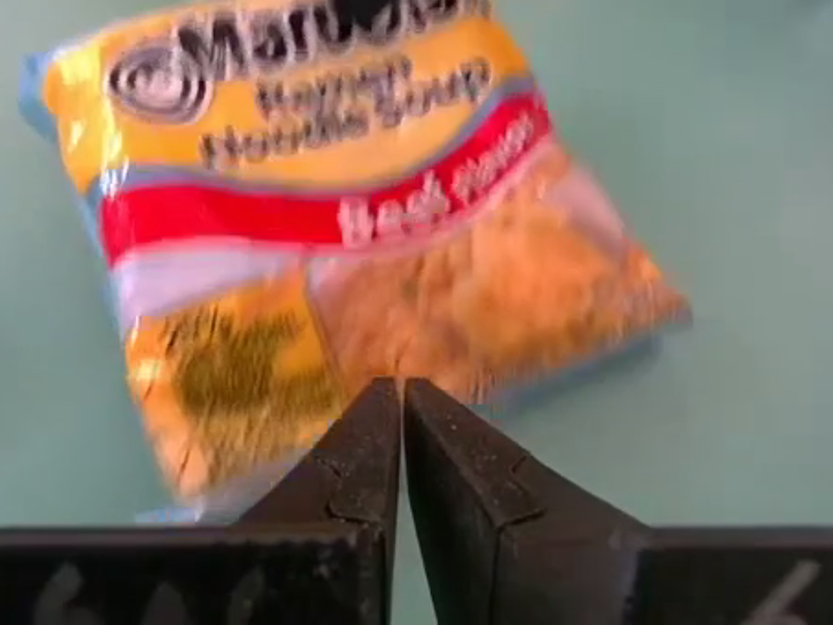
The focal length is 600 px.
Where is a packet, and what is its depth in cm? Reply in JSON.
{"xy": [355, 227], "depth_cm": 12.5}
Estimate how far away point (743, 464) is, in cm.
15.4
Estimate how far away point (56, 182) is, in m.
0.174
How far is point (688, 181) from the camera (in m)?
0.206
